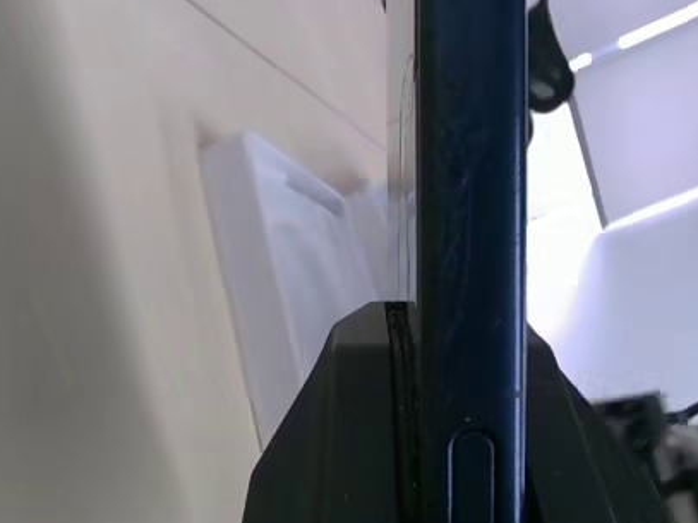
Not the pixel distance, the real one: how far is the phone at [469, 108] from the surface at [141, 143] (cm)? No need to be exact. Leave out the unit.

19

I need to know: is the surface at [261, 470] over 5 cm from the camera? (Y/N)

Y.

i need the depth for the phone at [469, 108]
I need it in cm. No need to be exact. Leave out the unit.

6

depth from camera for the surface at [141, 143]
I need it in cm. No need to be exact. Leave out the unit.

23

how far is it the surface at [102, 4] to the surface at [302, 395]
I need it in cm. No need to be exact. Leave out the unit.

21

